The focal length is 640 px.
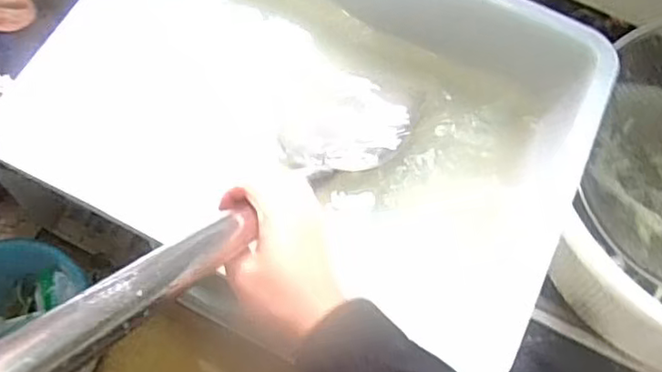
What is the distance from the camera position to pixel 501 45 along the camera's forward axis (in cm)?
66.2

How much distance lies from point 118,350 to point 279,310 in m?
0.915

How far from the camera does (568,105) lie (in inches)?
24.23

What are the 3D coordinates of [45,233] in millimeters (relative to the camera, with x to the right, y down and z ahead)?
(-570, 94, 1264)

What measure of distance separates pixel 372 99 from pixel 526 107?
162 mm

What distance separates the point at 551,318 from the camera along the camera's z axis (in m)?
0.666

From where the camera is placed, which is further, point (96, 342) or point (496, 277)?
point (496, 277)

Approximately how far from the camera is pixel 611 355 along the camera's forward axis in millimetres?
661

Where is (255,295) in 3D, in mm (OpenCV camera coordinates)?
(-52, 74, 441)

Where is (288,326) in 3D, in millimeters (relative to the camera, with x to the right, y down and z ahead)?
(-29, 94, 434)

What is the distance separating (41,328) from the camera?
0.279 m

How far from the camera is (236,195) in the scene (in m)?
0.470

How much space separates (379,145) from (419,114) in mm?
62

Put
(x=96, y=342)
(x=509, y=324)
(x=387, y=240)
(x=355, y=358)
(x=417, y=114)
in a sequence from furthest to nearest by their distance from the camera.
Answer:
(x=417, y=114), (x=387, y=240), (x=509, y=324), (x=355, y=358), (x=96, y=342)

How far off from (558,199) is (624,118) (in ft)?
0.765

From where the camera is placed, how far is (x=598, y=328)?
659mm

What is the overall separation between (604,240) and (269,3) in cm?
42.7

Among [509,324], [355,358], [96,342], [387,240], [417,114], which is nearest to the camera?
[96,342]

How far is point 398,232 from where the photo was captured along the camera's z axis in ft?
2.028

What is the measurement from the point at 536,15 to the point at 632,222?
236 millimetres

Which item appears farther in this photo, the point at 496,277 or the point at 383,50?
the point at 383,50

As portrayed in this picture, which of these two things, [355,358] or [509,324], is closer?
[355,358]

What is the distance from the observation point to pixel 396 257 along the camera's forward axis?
0.600 m
